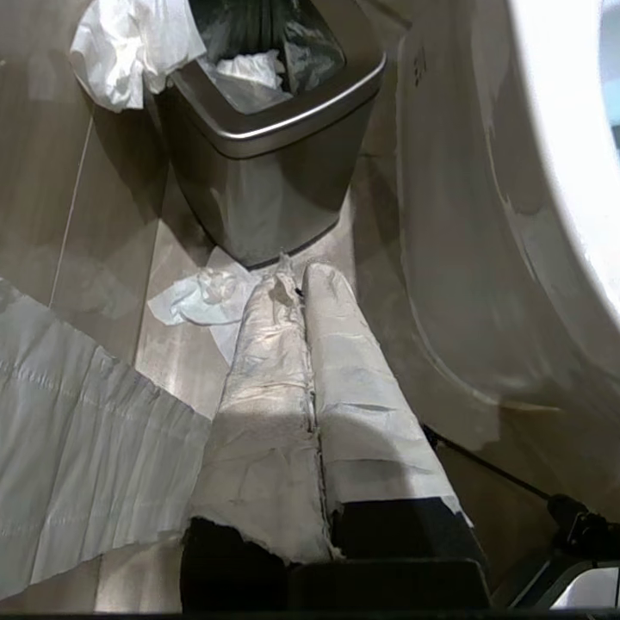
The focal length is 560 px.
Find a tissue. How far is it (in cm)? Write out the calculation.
Pixel: (135, 41)
Endpoints: (69, 55), (201, 55)
Apparent size = 201 - 69 = 132 px
Actual size ≈ 10.4 cm
Distance = focal length × actual size / apparent size = 560 × 10.4 / 132 = 44.1 cm
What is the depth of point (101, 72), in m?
0.45
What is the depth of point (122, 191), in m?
0.60
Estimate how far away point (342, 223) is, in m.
0.73
